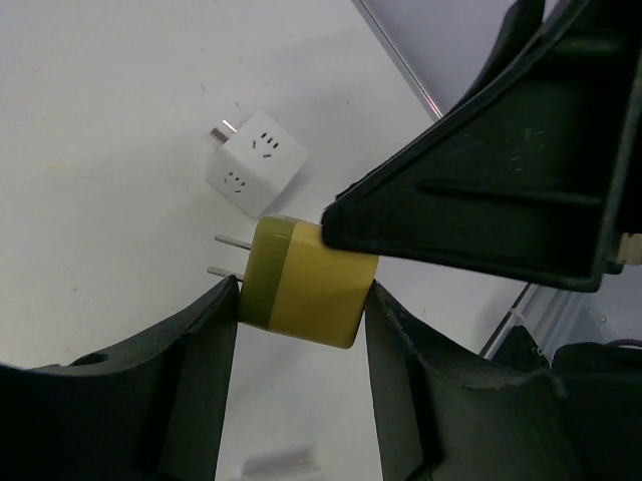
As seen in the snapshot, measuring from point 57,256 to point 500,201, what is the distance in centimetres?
29.1

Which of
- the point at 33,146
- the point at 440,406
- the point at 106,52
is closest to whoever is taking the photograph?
the point at 440,406

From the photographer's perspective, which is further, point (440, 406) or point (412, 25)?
point (412, 25)

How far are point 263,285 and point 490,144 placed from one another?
3.44 inches

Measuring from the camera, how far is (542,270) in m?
0.11

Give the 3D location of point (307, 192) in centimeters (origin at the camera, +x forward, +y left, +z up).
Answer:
(40.5, 1.2, 5.2)

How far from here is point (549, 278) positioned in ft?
0.35

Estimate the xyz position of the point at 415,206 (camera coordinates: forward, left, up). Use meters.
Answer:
(0.121, -0.030, 0.011)

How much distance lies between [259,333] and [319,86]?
296 mm

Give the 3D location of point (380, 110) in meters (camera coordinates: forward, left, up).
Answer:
(0.504, -0.079, 0.170)

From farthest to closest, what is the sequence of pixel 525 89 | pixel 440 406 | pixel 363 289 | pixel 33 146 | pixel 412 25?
pixel 412 25, pixel 33 146, pixel 363 289, pixel 525 89, pixel 440 406

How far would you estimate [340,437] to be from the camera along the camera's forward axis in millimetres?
339

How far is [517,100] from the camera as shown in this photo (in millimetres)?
110

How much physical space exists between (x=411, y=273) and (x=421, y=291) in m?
0.02

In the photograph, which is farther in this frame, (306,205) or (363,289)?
(306,205)

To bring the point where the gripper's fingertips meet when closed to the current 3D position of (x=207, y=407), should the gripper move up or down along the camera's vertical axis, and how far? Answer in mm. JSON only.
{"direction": "down", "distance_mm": 23}

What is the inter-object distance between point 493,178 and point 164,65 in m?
0.36

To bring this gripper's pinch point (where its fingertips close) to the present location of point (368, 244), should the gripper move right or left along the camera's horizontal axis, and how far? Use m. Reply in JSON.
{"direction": "right", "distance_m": 0.022}

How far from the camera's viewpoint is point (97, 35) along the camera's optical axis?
1.134ft

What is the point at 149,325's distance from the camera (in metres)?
0.29

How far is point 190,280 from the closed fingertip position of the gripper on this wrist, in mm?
196

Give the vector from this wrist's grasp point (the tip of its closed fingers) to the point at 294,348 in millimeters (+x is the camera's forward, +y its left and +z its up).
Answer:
(194, 16, -74)

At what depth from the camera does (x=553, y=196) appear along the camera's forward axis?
10.8cm

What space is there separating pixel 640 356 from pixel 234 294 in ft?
1.16

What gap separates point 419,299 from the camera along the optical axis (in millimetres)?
435

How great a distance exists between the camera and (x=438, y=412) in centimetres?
5.1

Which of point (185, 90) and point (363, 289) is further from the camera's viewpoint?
point (185, 90)
